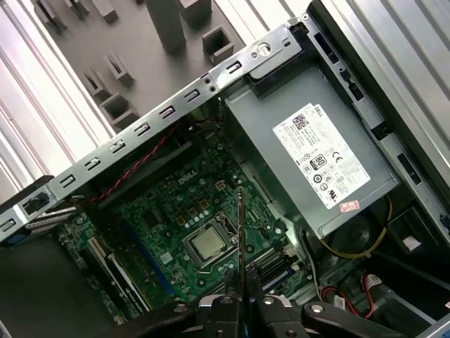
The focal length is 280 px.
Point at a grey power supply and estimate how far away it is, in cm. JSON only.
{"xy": [316, 158], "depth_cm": 21.9}
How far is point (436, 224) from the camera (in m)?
0.21
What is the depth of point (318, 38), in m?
0.21
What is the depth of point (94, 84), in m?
0.35
